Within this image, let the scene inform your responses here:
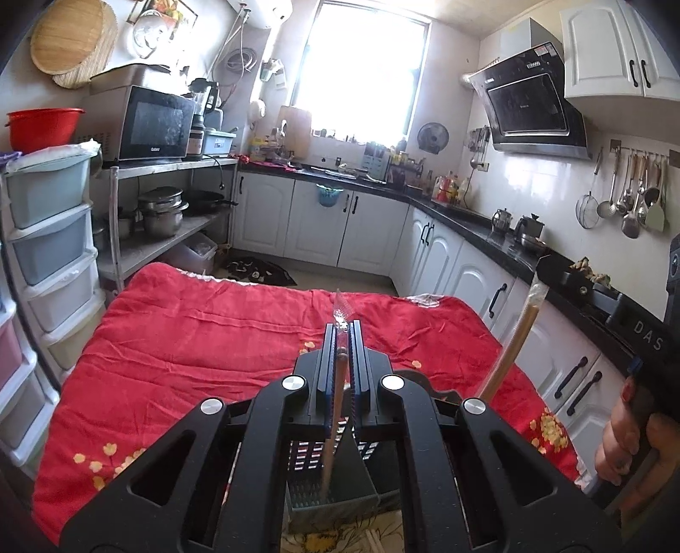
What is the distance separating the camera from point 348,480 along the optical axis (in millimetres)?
155

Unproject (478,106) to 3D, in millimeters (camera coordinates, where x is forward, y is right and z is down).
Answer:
(1802, 1274, -1500)

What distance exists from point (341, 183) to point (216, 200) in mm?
842

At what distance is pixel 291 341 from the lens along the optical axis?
408mm

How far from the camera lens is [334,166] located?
7.143 feet

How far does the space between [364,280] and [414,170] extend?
1.06 meters

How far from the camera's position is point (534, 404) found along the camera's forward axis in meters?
0.33

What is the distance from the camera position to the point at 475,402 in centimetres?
6.4

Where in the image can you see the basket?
[340,502]

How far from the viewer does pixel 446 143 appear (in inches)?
81.52

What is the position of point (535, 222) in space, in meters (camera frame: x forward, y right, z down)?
(1.060, 1.014, -0.252)

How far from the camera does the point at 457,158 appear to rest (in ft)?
6.96

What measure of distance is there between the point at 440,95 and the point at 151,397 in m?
2.74

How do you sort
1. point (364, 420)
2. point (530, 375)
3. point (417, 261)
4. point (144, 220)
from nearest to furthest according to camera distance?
point (364, 420)
point (530, 375)
point (144, 220)
point (417, 261)

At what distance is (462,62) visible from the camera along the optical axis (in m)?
1.76

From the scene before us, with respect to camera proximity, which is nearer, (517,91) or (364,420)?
(364,420)

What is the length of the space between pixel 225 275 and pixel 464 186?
192.6 centimetres

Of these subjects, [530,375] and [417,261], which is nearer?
[530,375]
